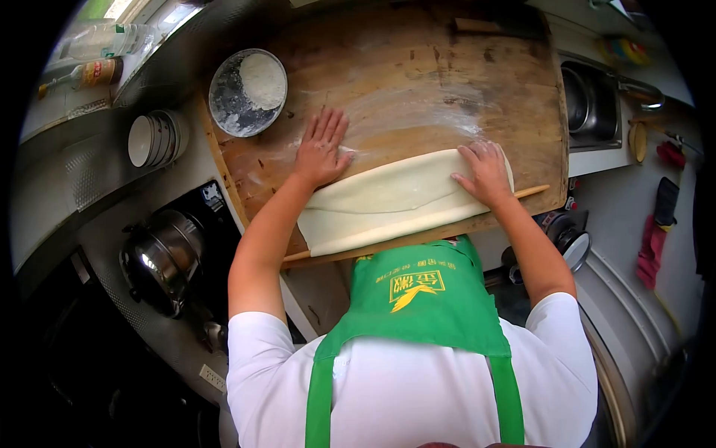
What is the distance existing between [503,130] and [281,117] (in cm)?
52.3

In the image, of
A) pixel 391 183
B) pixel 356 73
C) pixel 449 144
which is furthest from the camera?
pixel 391 183

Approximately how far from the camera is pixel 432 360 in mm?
188

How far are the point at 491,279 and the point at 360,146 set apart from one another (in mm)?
1355

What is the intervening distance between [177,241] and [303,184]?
441 mm

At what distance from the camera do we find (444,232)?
581mm

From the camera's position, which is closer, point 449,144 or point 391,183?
point 449,144

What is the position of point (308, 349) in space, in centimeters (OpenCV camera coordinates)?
(-6.9, 16.6, 26.1)

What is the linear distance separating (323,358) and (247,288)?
159mm

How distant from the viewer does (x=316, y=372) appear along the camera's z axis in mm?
216

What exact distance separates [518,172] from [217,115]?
749 millimetres

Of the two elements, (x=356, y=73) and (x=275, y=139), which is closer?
(x=356, y=73)

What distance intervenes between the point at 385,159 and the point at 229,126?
0.363 meters

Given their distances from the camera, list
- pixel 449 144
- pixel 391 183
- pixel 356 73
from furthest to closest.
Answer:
pixel 391 183 > pixel 449 144 > pixel 356 73

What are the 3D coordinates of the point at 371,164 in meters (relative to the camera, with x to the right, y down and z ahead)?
(0.022, -0.132, 0.515)

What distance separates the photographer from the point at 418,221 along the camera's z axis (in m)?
0.555

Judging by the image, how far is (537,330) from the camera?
0.205 metres

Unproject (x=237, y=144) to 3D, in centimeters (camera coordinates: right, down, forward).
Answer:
(-31.0, -19.2, 49.1)

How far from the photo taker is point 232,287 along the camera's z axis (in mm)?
312

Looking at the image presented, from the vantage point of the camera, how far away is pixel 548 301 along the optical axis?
0.232 m

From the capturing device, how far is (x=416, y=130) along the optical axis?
18.32 inches

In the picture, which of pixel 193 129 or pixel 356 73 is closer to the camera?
pixel 356 73

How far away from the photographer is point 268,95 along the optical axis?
1.330 feet
